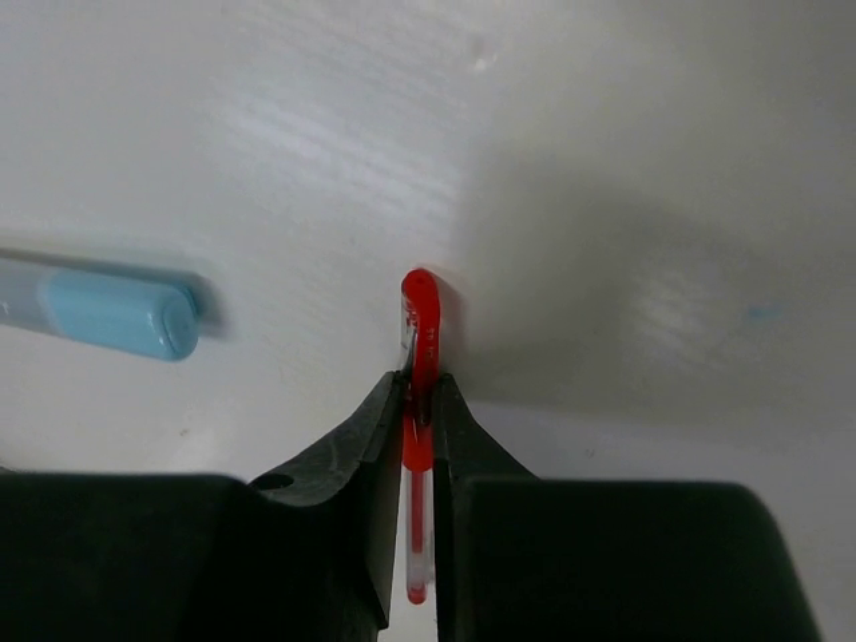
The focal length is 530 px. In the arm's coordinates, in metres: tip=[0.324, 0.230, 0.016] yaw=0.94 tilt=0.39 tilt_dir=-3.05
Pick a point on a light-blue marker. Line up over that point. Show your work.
Light-blue marker: at (121, 313)
Spot straight below the gripper: (419, 384)
Error right in the picture ≈ -0.082 m
Error up in the picture ≈ 0.019 m
Picture right, in the arm's axes = (cos(yaw), sin(yaw)) = (cos(0.94), sin(0.94)) = (0.590, 0.808)
Picture up, in the arm's axes = (-sin(yaw), cos(yaw)) = (-0.808, 0.590)
Move = error right × picture right + error up × picture up = -0.082 × (0.590, 0.808) + 0.019 × (-0.808, 0.590) = (-0.064, -0.055) m
Goal = tip + move = (0.324, 0.230) + (-0.064, -0.055) = (0.260, 0.175) m
Length of the move = √((-0.064)² + (-0.055)²) = 0.084 m
Lined up before the move (within 0.02 m)? 0.084 ≥ 0.02, so no
